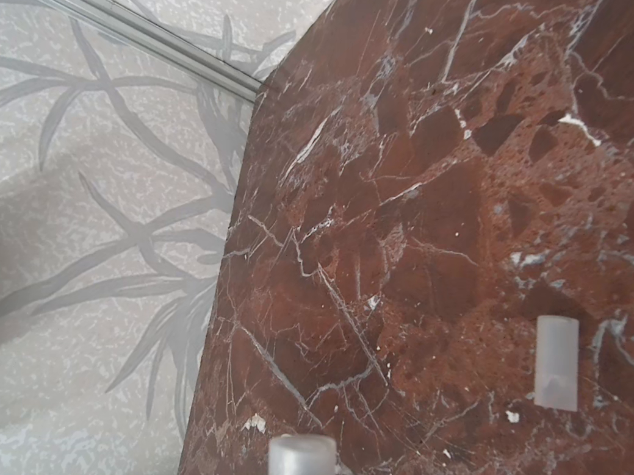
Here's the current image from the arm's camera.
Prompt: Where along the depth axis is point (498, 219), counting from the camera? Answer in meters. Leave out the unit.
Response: 0.231

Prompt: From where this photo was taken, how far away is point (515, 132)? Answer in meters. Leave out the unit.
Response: 0.239

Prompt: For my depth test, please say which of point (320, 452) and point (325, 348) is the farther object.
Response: point (325, 348)

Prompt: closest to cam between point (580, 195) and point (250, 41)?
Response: point (580, 195)

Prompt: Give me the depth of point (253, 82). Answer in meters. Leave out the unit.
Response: 0.738

